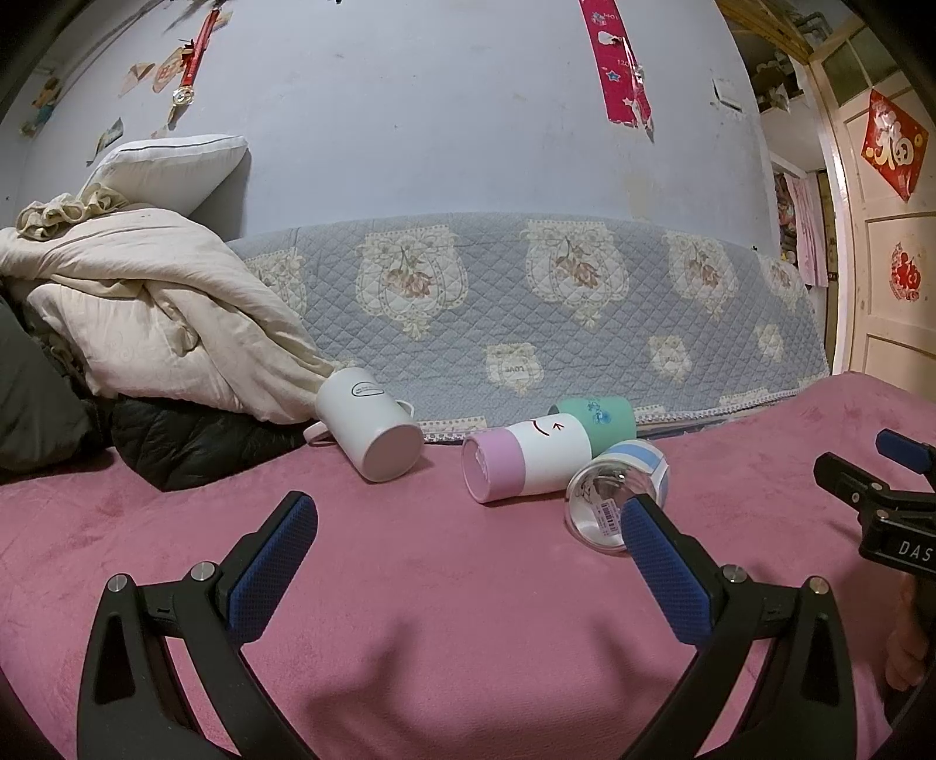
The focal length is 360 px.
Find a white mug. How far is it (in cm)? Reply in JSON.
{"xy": [372, 425], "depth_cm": 32.5}
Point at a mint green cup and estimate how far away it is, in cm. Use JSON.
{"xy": [606, 418], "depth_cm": 37.8}
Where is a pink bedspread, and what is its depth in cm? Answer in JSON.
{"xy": [437, 624], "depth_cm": 17.5}
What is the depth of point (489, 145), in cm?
61.4
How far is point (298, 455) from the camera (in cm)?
38.7
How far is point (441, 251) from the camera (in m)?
0.58
